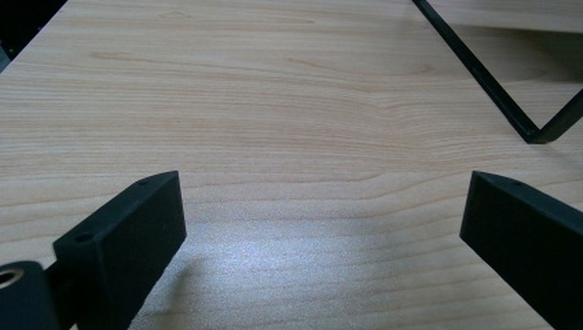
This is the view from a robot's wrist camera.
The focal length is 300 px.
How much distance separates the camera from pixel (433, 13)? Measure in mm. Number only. 337
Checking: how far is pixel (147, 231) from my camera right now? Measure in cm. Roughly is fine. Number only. 7
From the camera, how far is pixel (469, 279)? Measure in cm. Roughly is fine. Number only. 13
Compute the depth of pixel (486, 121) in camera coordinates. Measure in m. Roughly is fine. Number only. 0.22
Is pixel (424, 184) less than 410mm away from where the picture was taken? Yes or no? Yes
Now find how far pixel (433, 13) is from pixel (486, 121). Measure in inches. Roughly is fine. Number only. 7
